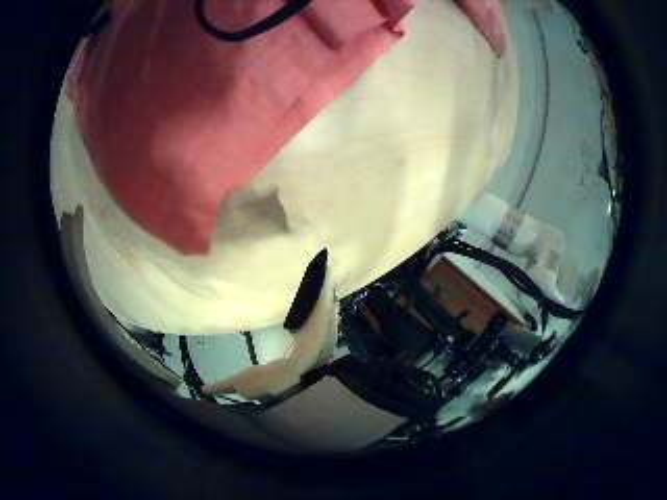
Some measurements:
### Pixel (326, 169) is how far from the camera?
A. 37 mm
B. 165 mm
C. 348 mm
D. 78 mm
D. 78 mm

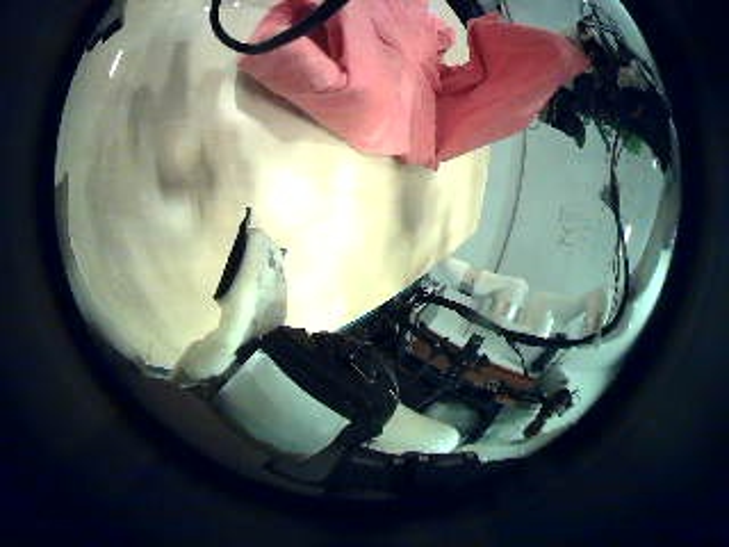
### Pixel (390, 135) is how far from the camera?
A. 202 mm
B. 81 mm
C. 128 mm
A. 202 mm

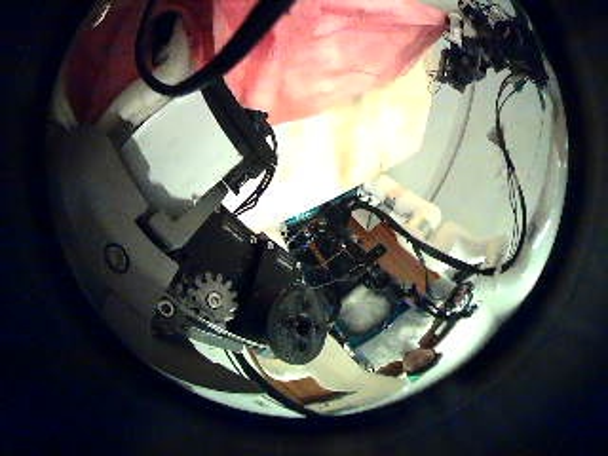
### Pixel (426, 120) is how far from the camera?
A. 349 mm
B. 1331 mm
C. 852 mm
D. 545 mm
D. 545 mm

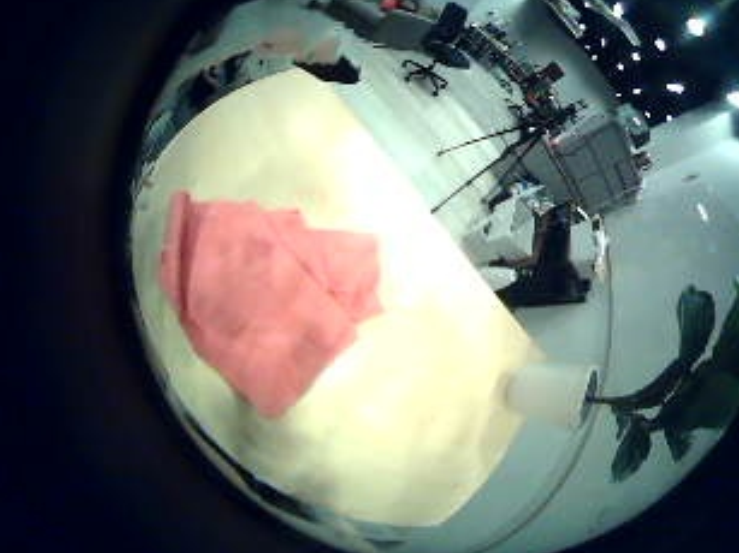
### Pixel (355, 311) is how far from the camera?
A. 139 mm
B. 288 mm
B. 288 mm

